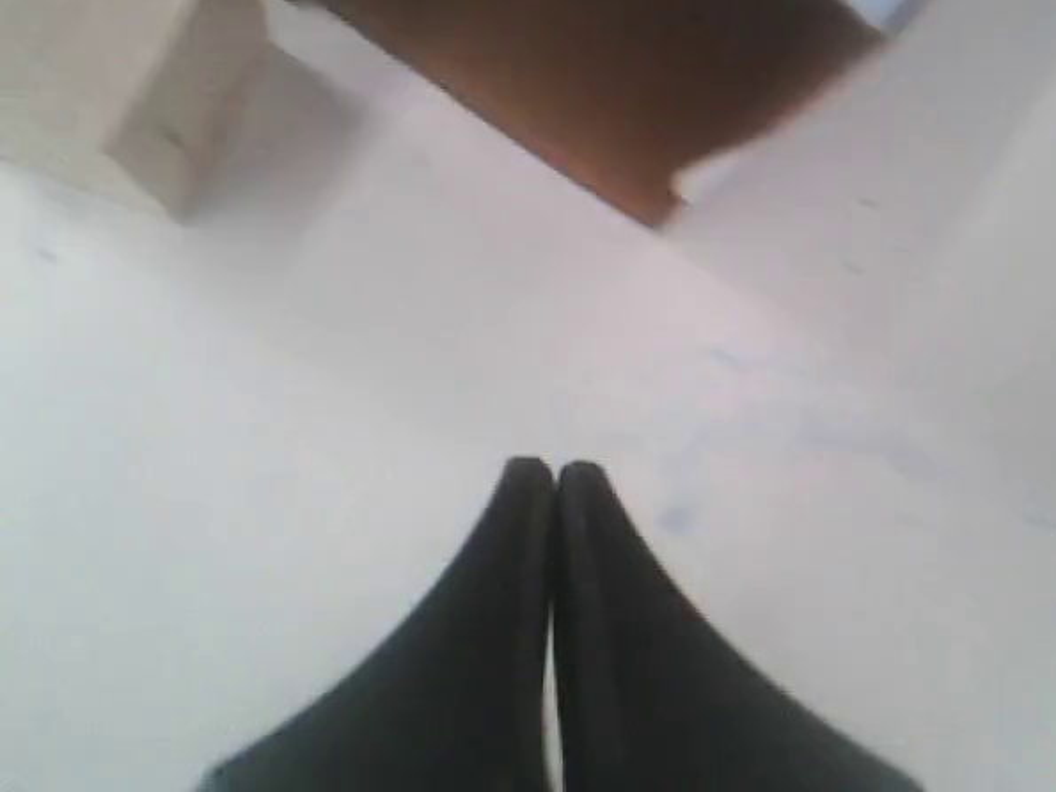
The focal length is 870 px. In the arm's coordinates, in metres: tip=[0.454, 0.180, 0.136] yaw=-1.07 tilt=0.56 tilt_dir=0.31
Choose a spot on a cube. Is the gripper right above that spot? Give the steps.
Cube: pixel (125, 47)
Spot straight below the gripper: (504, 538)
Error right in the picture ≈ -0.091 m
Error up in the picture ≈ 0.107 m
Picture right, in the arm's axes = (cos(yaw), sin(yaw)) = (cos(-1.07), sin(-1.07)) = (0.480, -0.877)
Picture up, in the arm's axes = (-sin(yaw), cos(yaw)) = (0.877, 0.480)
Move = error right * picture right + error up * picture up = -0.091 * (0.480, -0.877) + 0.107 * (0.877, 0.480) = (0.050, 0.131) m
Goal = tip + move = (0.454, 0.180) + (0.050, 0.131) = (0.504, 0.311) m
Length of the move = sqrt(0.050^2 + 0.131^2) = 0.140 m
Lined up (within 0.02 m)? 0.140 >= 0.02, so no
